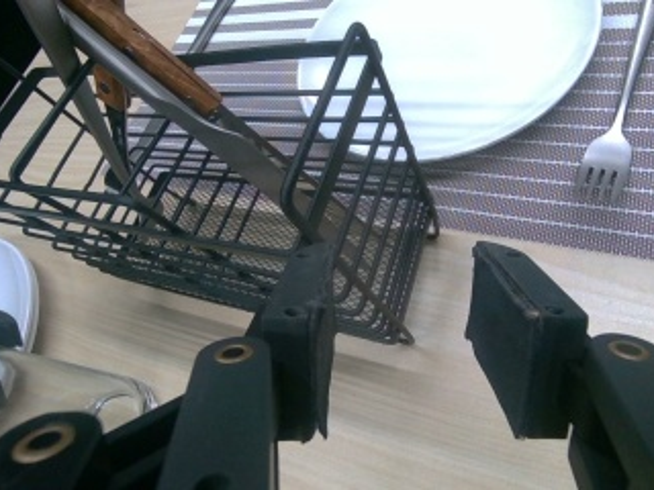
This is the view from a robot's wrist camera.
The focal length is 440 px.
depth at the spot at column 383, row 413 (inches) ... 8.9
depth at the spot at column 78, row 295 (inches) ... 13.9
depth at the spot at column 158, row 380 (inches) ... 11.4
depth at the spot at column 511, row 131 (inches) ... 9.4
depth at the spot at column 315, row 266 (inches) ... 3.6
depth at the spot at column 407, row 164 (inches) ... 7.4
